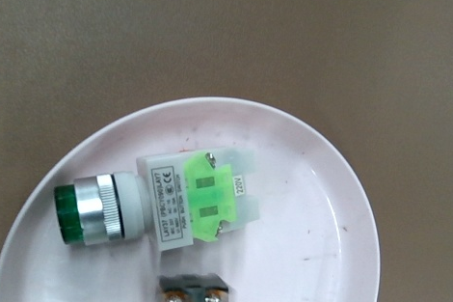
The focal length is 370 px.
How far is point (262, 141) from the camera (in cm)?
18.2
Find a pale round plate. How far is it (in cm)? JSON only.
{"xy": [301, 268], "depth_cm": 20.6}
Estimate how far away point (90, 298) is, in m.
0.168
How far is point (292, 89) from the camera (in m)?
0.190
